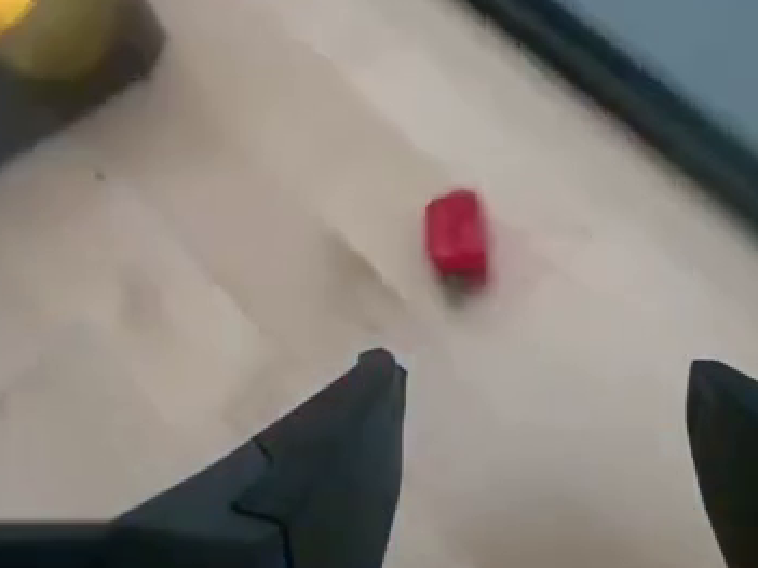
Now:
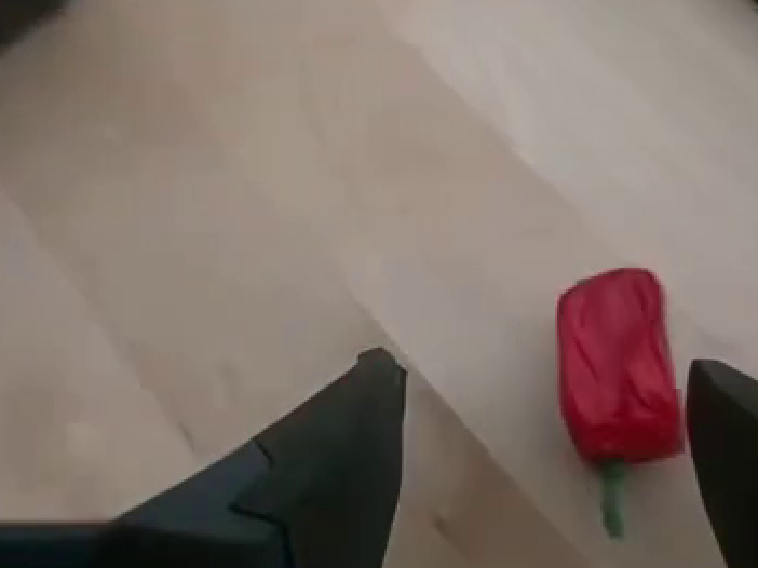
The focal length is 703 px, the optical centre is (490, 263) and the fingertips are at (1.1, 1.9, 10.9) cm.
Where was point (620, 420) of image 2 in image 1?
[455, 254]
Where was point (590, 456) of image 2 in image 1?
[439, 273]
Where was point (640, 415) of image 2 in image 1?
[465, 251]
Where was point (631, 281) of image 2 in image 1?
[463, 195]
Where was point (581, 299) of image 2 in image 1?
[438, 205]
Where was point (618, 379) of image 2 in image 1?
[454, 236]
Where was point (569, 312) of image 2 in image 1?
[431, 211]
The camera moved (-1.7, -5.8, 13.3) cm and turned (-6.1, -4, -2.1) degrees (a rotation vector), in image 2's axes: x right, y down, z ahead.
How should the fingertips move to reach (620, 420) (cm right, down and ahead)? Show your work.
In image 1: (455, 254)
Lens distortion: small
Corrected for the turn = (455, 254) rotated by (6.1, 4, 2.1) degrees = (506, 178)
Shift in y = 178 − 420 = -242 px
Pixels from centre = 178 − 263 = -85 px
Depth = (focal length × move down − pixels from centre × move ahead) ÷ shift = (703 × (-5.8) − (-85) × 13.3) ÷ (-242) = (-4077.4 − (-1130.5)) ÷ (-242) = -2946.9 ÷ (-242) = 12.2 cm
Right of the camera = (x − centre x) × depth ÷ focal length = (620 − 490) × 12.2 ÷ 703 = 2.3 cm
Down from the camera = (y − centre y) × depth ÷ focal length = (420 − 263) × 12.2 ÷ 703 = 2.7 cm
Offset = (right, down, depth) − fingertips = (2.3, 2.7, 12.2) − (1.1, 1.9, 10.9) = (1.2, 0.8, 1.3) cm
Would the fingertips close on that exact spot? maybe
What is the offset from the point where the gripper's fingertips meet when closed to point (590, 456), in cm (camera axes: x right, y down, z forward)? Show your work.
In image 1: (439, 273)
Lens distortion: small
Corrected for the turn = (439, 273) rotated by (6.1, 4, 2.1) degrees = (489, 197)
Shift in y = 197 − 456 = -259 px
Pixels from centre = 197 − 263 = -66 px
Depth = (focal length × move down − pixels from centre × move ahead) ÷ shift = (703 × (-5.8) − (-66) × 13.3) ÷ (-259) = (-4077.4 − (-877.8)) ÷ (-259) = -3199.6 ÷ (-259) = 12.4 cm
Right of the camera = (x − centre x) × depth ÷ focal length = (590 − 490) × 12.4 ÷ 703 = 1.8 cm
Down from the camera = (y − centre y) × depth ÷ focal length = (456 − 263) × 12.4 ÷ 703 = 3.4 cm
Offset = (right, down, depth) − fingertips = (1.8, 3.4, 12.4) − (1.1, 1.9, 10.9) = (0.7, 1.5, 1.5) cm
Would the fingertips close on that exact spot? no
